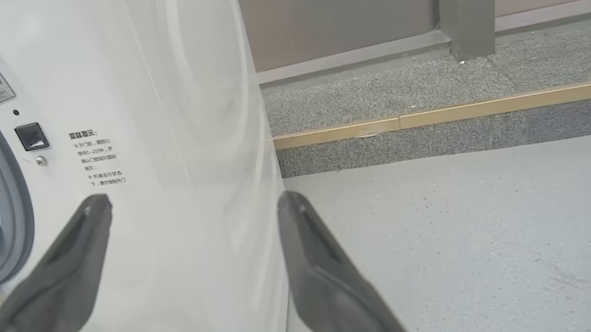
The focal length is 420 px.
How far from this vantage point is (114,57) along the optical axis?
0.258 metres

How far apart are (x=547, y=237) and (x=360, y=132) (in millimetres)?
388

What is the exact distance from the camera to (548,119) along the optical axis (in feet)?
3.197

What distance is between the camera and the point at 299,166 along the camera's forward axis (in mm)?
1037

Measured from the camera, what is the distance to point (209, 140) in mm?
423

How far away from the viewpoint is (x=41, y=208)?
0.342m

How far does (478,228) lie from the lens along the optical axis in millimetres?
821

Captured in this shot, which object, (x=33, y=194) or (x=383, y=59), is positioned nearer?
(x=33, y=194)

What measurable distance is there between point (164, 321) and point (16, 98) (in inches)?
9.36

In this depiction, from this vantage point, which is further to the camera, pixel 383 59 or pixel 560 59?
pixel 383 59

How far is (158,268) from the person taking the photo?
344 millimetres

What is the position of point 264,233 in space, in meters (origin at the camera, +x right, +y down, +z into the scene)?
(-0.047, 0.098, 0.617)

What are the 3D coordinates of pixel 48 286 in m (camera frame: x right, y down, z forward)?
(-0.045, 0.023, 0.071)

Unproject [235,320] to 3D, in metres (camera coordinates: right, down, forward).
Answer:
(-0.062, 0.159, 0.436)

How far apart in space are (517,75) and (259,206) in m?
0.721

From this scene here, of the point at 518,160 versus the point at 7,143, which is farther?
the point at 518,160

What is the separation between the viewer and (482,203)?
34.32 inches

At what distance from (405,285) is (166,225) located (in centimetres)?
51.9

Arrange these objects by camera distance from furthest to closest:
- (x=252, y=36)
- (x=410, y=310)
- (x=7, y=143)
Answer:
(x=252, y=36)
(x=410, y=310)
(x=7, y=143)

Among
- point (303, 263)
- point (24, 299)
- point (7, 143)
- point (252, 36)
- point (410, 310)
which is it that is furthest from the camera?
point (252, 36)

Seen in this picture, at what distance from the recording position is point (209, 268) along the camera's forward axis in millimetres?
380

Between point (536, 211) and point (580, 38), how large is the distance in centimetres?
53.7

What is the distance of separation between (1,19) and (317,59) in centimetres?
105.2
